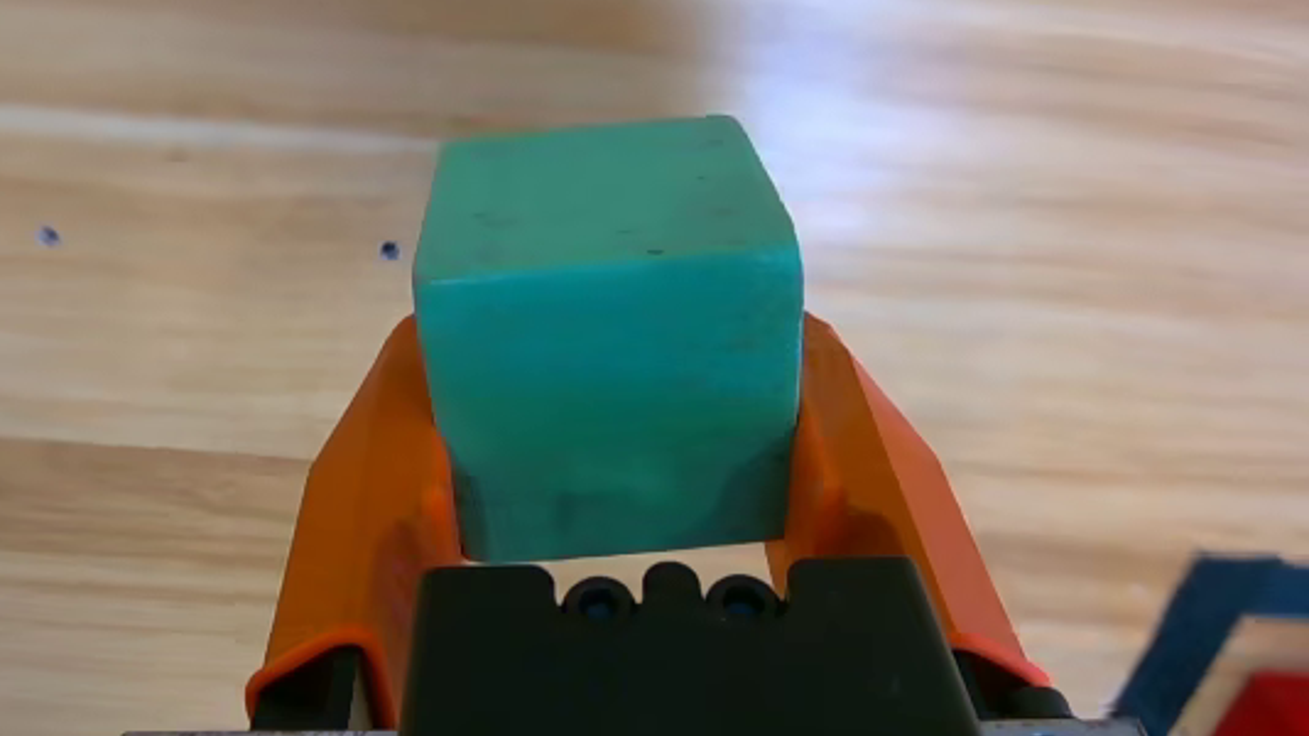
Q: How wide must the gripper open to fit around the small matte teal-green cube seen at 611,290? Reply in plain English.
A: To fit around the small matte teal-green cube seen at 611,290, the fingers should spread 4.3cm.
